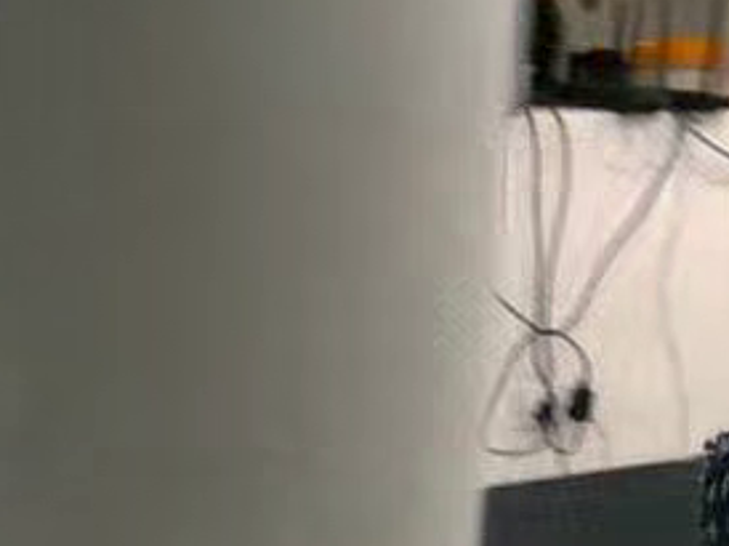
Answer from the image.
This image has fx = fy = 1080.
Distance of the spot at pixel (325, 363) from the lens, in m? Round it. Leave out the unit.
0.04

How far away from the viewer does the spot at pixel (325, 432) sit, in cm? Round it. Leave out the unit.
4

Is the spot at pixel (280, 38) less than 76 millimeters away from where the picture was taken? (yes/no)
yes

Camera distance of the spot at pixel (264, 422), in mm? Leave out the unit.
38

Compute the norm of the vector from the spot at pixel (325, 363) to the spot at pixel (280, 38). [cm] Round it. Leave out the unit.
1

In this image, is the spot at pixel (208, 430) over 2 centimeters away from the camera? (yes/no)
yes

